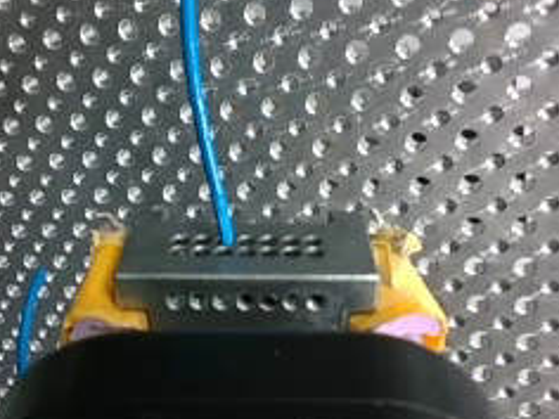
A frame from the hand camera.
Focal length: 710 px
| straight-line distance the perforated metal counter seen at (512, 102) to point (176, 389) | 235 millimeters. |
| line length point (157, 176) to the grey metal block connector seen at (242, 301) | 238 millimeters. |
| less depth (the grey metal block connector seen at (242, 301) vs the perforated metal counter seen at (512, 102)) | The grey metal block connector. |
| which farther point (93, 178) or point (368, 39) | Point (93, 178). |
